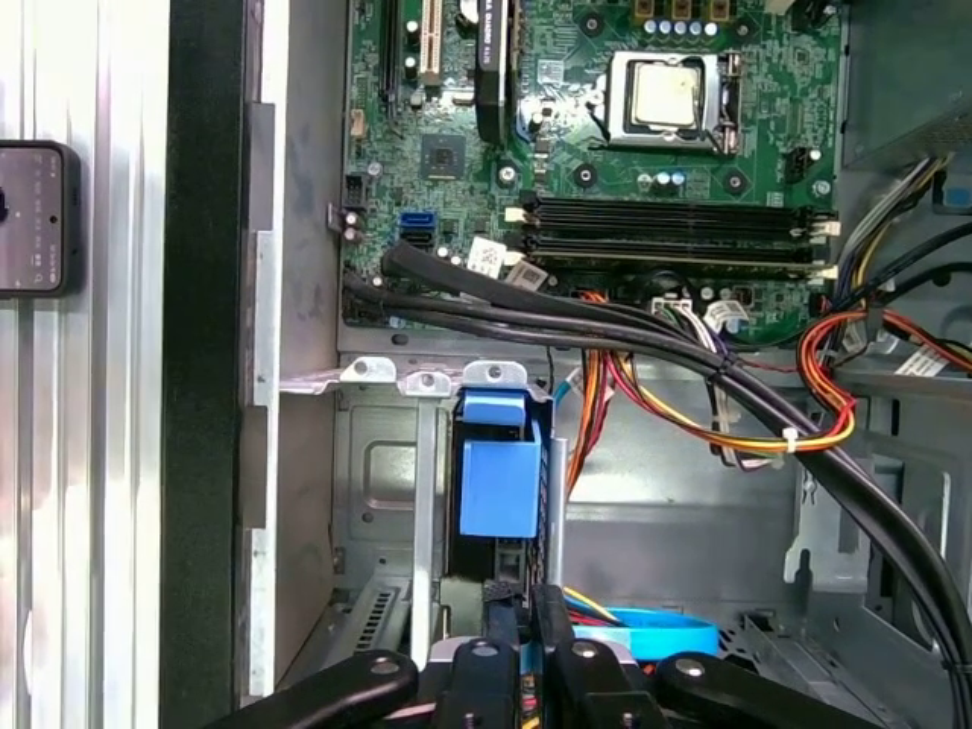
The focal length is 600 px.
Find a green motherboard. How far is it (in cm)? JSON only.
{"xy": [419, 158], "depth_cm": 29.7}
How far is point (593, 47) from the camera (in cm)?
29.5
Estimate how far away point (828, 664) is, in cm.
28.1
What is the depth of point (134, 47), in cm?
31.3
